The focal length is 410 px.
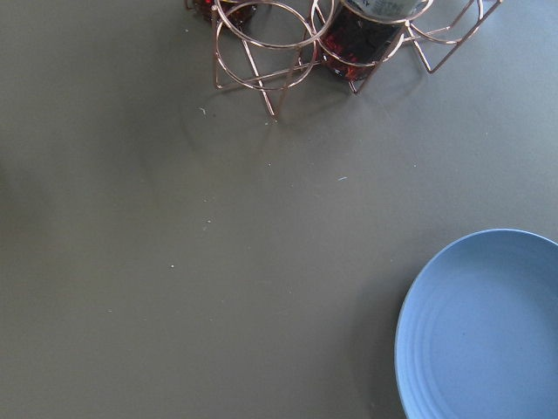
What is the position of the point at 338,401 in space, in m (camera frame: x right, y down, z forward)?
(0.049, 0.158, 0.337)

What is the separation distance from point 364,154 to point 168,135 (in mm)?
183

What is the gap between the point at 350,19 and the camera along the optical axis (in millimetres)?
323

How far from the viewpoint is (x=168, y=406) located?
31.6 centimetres

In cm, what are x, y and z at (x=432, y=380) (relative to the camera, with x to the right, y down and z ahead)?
(13.3, 14.6, 35.1)

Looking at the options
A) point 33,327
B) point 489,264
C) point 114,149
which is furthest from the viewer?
point 489,264

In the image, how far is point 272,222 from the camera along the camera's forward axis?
1.185ft

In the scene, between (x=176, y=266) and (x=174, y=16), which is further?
(x=174, y=16)

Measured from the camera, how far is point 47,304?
31.9cm

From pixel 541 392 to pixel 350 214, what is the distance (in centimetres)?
23.4

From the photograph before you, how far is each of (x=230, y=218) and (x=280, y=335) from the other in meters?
0.108

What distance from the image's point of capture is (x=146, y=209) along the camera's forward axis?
347mm

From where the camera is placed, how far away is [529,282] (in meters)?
0.381

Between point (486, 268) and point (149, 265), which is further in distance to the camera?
point (486, 268)

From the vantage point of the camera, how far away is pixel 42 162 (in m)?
0.342

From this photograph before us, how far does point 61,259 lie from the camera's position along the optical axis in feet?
1.074

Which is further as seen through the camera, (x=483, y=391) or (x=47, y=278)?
(x=483, y=391)

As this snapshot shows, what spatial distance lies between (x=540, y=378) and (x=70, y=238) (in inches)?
16.86

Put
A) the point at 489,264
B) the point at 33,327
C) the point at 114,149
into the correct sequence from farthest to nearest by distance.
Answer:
1. the point at 489,264
2. the point at 114,149
3. the point at 33,327

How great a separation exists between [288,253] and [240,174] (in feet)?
0.273

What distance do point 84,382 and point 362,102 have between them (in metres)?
0.346

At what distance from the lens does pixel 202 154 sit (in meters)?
0.365

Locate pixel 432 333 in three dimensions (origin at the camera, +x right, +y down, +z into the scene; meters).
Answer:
(0.135, 0.107, 0.360)
